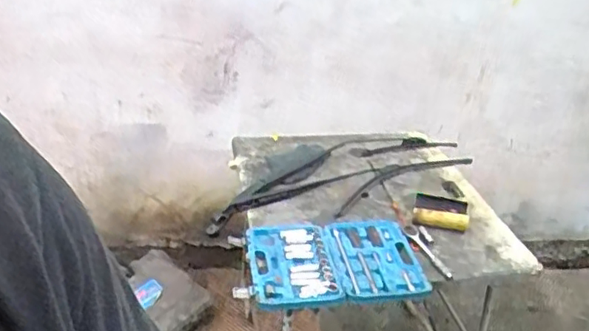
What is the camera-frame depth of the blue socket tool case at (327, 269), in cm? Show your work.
Opposite edges: (250, 274), (419, 262)
Actual size parallel to the image plane: about 39.8 cm
Size in pixels = sqrt((419 - 250)^2 + (274 - 262)^2) = 169 px
Focal length: about 590 px
Depth = focal length * actual size / size in pixels = 590 * 39.8 / 169 = 138.9 cm
